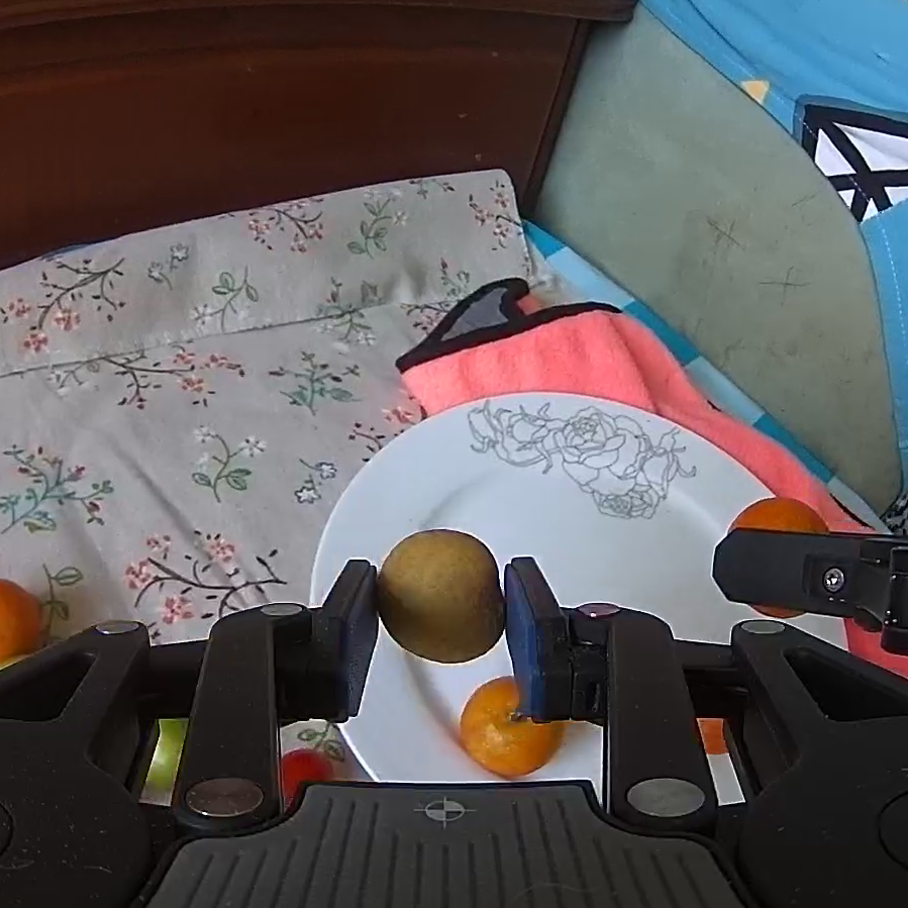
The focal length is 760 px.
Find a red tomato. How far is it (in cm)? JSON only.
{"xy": [308, 762], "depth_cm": 20.1}
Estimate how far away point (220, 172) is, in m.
0.367
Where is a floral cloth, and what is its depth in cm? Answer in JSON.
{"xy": [134, 424], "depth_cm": 29.9}
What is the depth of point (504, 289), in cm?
39.1
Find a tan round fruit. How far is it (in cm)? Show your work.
Location: (437, 593)
Edges: (428, 532), (450, 663)
Size in the image = sqrt((450 - 428)**2 + (663 - 532)**2) = 133 px
Actual size ~ 2.6 cm
Depth = focal length * actual size / size in the image = 760 * 2.6 / 133 = 14.9 cm
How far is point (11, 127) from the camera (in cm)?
28.3
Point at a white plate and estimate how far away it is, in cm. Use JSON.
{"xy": [623, 502], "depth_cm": 30.7}
